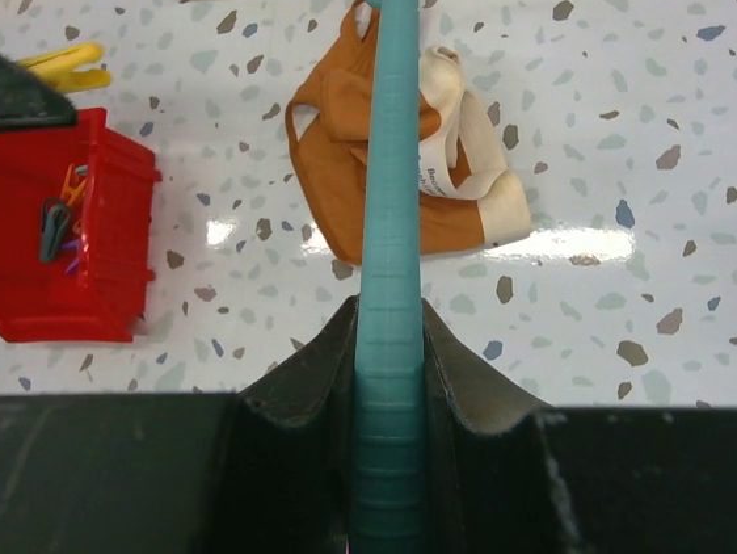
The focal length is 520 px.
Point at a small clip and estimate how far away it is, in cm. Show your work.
Pixel: (55, 67)
Endpoints: (60, 51), (70, 91)
Apparent size = √((70 − 60)² + (91 − 51)²) = 41 px
Actual size ≈ 2.1 cm
Distance from the camera = focal length × actual size / apparent size = 520 × 2.1 / 41 = 26.6 cm
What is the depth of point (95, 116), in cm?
39.2
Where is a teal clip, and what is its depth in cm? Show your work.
Pixel: (55, 212)
Endpoints: (53, 261), (57, 196)
Apparent size = √((57 − 53)² + (261 − 196)²) = 65 px
Actual size ≈ 5.9 cm
Distance from the camera = focal length × actual size / apparent size = 520 × 5.9 / 65 = 47.2 cm
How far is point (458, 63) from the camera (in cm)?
36.4
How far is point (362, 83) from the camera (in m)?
0.372
